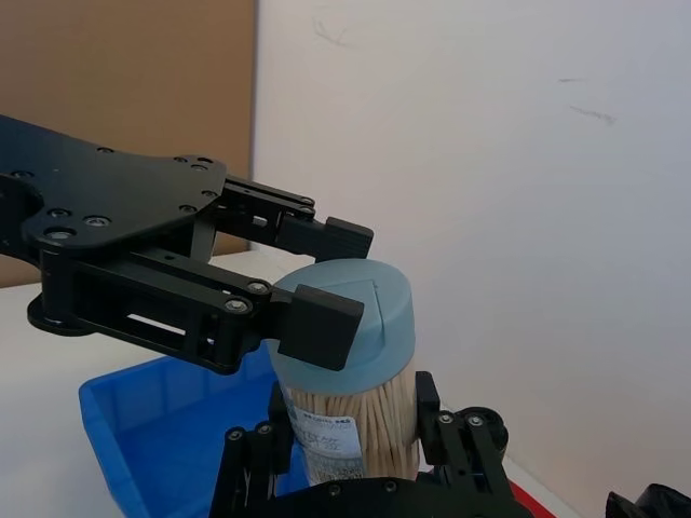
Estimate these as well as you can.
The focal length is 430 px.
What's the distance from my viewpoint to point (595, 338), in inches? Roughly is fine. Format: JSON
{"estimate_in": 15}
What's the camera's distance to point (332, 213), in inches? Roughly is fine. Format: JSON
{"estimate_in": 26}
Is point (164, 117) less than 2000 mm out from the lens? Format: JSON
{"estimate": true}
